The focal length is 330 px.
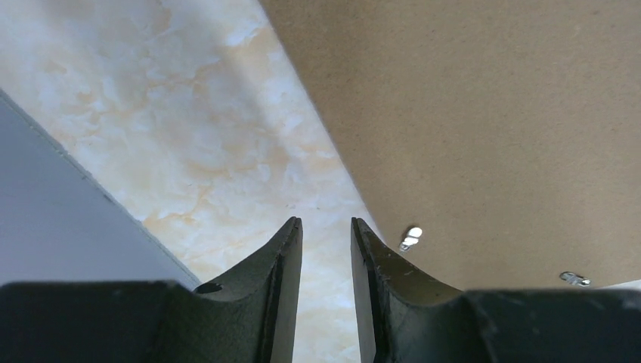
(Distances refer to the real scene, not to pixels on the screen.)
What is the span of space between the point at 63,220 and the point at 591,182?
0.339 metres

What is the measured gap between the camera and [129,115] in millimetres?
179

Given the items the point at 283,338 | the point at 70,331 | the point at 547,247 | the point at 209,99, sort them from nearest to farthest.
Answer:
the point at 70,331 → the point at 283,338 → the point at 209,99 → the point at 547,247

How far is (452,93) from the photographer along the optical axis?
0.163 metres

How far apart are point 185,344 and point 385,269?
0.196 ft

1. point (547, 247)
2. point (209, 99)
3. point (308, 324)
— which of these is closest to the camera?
point (209, 99)

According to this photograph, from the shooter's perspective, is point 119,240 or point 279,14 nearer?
point 279,14

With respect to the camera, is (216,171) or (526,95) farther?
(216,171)

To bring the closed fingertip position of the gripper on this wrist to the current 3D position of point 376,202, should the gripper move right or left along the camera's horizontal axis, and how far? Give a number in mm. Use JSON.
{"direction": "right", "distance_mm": 31}

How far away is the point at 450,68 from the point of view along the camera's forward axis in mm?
156

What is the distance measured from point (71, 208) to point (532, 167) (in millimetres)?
294

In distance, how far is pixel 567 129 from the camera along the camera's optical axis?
6.69 inches

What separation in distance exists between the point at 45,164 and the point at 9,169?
2.3 centimetres

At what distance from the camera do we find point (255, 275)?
0.264ft

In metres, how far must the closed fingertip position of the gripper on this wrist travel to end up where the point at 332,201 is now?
0.056

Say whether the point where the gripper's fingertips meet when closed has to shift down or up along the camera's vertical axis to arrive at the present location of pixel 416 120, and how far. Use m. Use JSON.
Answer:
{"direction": "up", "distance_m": 0.051}

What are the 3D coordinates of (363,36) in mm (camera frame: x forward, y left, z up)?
(151, -18, 67)

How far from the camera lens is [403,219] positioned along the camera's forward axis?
0.687 feet

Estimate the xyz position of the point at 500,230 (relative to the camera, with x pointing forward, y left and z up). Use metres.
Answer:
(0.210, -0.113, -0.031)

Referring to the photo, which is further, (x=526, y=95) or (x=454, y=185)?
(x=454, y=185)

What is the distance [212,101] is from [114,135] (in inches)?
2.58

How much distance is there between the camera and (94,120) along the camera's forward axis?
18.2cm

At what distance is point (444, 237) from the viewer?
21.6 centimetres

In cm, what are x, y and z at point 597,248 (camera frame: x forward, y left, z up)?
(21.5, -18.1, -4.4)

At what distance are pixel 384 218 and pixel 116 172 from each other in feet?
0.558

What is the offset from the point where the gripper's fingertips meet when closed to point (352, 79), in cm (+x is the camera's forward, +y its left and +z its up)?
(1.2, -1.3, 7.0)

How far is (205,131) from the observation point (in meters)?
0.182
